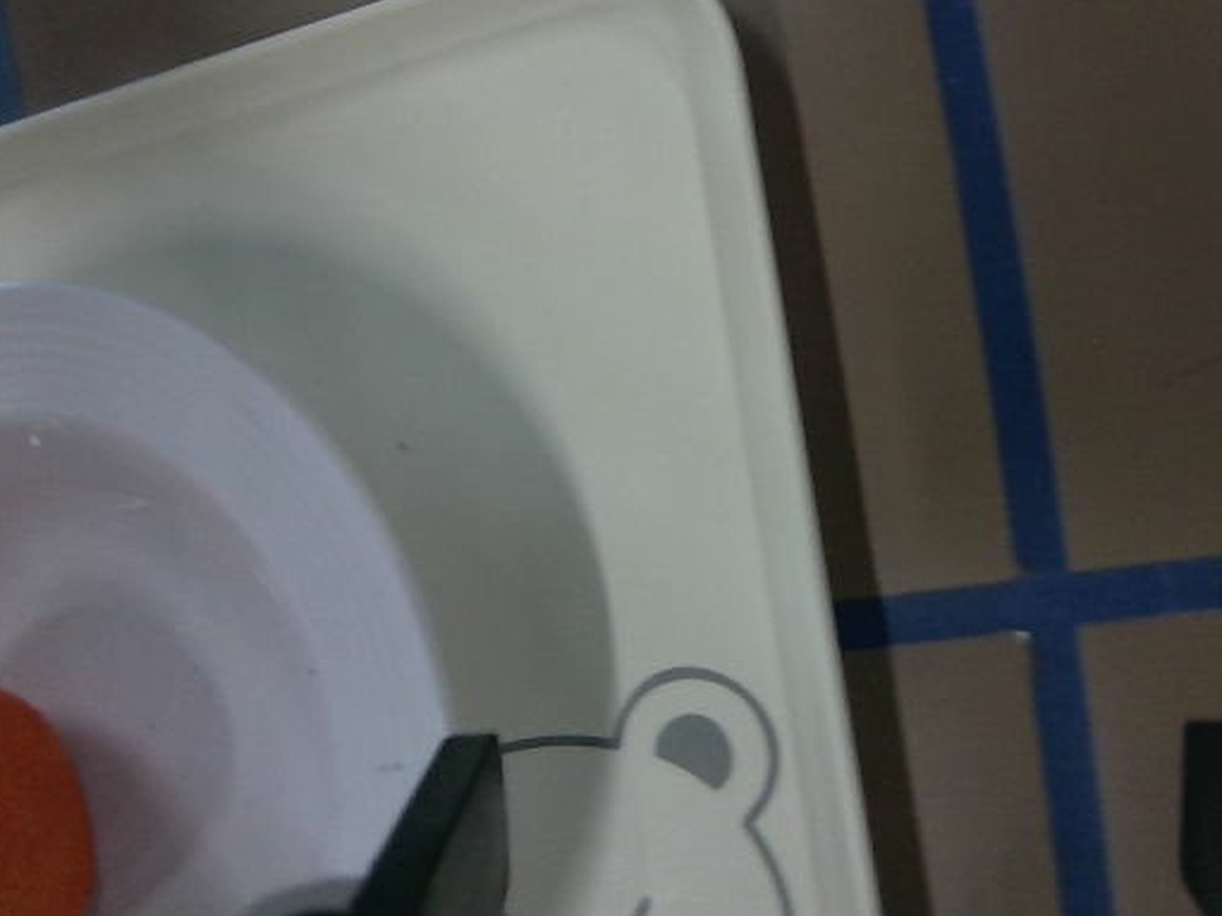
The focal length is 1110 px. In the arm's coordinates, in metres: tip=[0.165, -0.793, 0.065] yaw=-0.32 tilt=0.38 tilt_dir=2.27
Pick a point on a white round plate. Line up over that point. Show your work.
White round plate: at (199, 599)
Where the gripper would land: (916, 681)
Gap right in the picture ≈ -0.167 m
Gap up in the picture ≈ 0.013 m
Picture right, in the arm's axes = (cos(yaw), sin(yaw)) = (cos(-0.32), sin(-0.32)) = (0.949, -0.315)
Picture up, in the arm's axes = (-sin(yaw), cos(yaw)) = (0.315, 0.949)
Move = gap right × picture right + gap up × picture up = -0.167 × (0.949, -0.315) + 0.013 × (0.315, 0.949) = (-0.154, 0.065) m
New position = tip + move = (0.165, -0.793) + (-0.154, 0.065) = (0.011, -0.728) m
Distance to move = √((-0.154)² + 0.065²) = 0.167 m
Lined up to begin with (within 0.02 m)? 0.167 ≥ 0.02, so no
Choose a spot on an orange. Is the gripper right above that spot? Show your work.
Orange: at (39, 850)
Where the gripper would land: (916, 681)
Gap right in the picture ≈ -0.202 m
Gap up in the picture ≈ -0.044 m
Picture right, in the arm's axes = (cos(yaw), sin(yaw)) = (cos(-0.32), sin(-0.32)) = (0.949, -0.315)
Picture up, in the arm's axes = (-sin(yaw), cos(yaw)) = (0.315, 0.949)
Move = gap right × picture right + gap up × picture up = -0.202 × (0.949, -0.315) + (-0.044) × (0.315, 0.949) = (-0.206, 0.022) m
New position = tip + move = (0.165, -0.793) + (-0.206, 0.022) = (-0.041, -0.771) m
Distance to move = √((-0.206)² + 0.022²) = 0.207 m
Lined up (within 0.02 m)? 0.207 ≥ 0.02, so no
